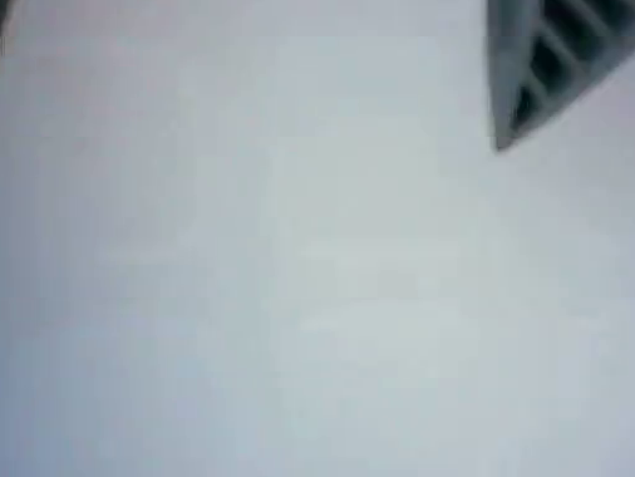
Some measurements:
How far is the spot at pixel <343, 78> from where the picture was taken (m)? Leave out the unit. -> 0.338
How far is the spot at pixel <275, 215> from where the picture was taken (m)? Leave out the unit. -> 0.301
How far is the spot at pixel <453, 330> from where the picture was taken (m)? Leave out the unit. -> 0.284
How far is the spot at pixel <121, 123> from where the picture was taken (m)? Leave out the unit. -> 0.312
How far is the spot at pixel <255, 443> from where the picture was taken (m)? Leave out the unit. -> 0.255
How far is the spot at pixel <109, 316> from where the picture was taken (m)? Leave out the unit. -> 0.271
